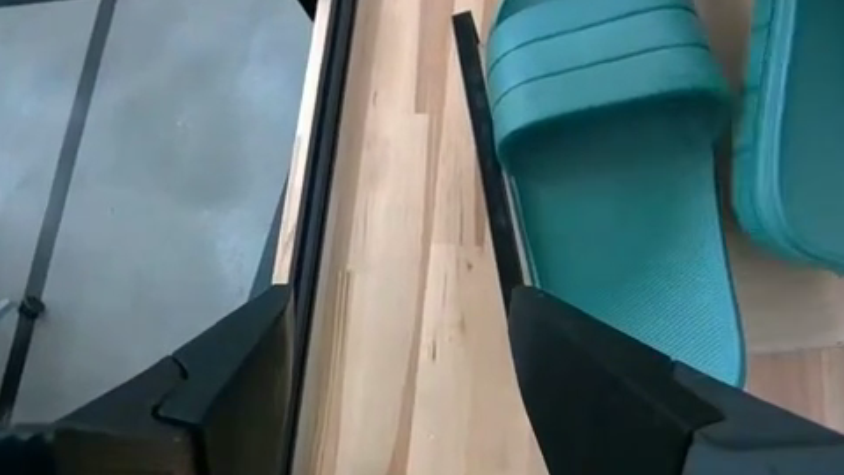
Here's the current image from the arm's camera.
How distant is the teal slide at (609, 90) from the gripper fingertips?
Answer: 18.5 cm
